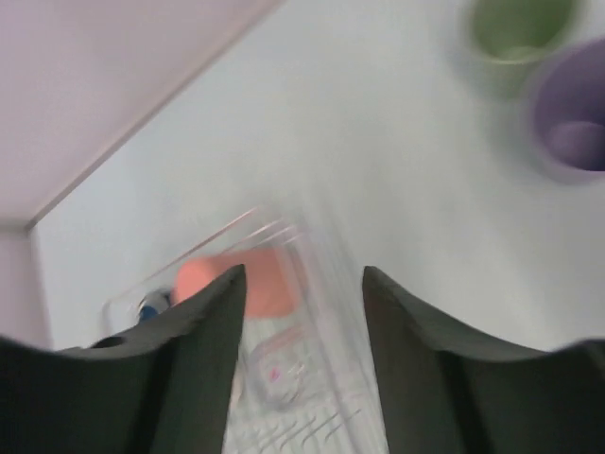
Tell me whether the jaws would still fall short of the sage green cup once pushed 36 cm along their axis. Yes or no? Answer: No
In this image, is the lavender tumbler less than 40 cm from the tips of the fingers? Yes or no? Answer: Yes
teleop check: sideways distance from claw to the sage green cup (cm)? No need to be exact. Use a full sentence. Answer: To be in line with the sage green cup, the fingertips should slide 19 cm to the right.
